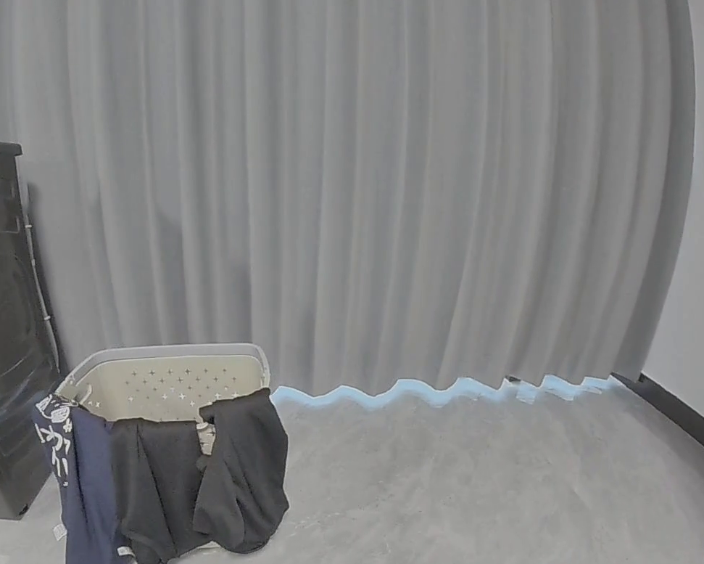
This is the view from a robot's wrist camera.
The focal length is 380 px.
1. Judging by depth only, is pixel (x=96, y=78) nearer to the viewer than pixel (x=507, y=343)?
yes
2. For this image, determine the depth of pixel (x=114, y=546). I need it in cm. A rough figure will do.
~45 centimeters
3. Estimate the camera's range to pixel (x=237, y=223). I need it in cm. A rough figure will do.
~105 centimeters
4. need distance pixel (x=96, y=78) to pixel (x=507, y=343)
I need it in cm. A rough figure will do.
~148 centimeters
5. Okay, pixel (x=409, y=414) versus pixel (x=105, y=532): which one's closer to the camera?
pixel (x=105, y=532)
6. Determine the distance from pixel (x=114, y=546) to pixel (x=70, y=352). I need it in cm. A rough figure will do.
~75 centimeters
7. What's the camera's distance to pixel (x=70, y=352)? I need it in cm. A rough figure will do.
~97 centimeters
